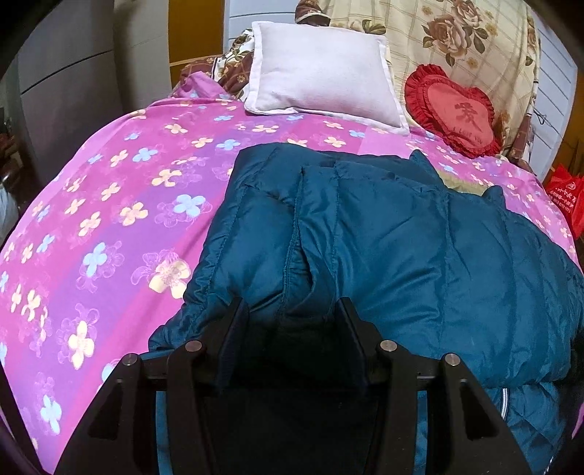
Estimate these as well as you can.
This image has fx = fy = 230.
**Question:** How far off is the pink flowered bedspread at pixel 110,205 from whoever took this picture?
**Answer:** 0.21 metres

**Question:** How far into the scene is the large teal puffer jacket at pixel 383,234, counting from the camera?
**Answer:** 0.12 metres

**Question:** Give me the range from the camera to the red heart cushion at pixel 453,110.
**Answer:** 0.52 metres

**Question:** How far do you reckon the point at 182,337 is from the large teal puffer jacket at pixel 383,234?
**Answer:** 0.12 metres

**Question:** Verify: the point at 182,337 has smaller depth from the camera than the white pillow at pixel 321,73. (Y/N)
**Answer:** Y

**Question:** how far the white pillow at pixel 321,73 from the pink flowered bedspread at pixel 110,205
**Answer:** 0.50 metres

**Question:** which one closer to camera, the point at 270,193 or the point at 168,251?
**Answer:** the point at 270,193

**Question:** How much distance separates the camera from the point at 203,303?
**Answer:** 0.11 metres

